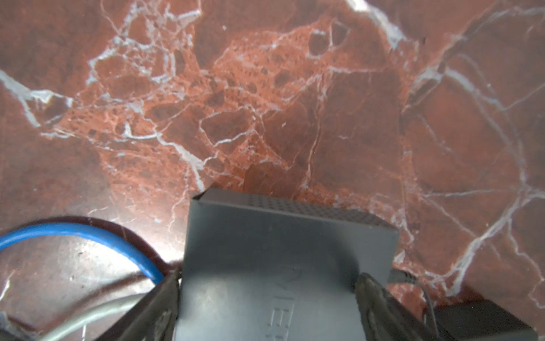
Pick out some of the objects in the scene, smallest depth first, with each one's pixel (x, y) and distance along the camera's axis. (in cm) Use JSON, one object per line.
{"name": "white cable", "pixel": [123, 305], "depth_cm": 10.3}
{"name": "blue ethernet cable", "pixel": [107, 239], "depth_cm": 10.5}
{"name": "thin black cable", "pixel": [396, 276], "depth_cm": 11.1}

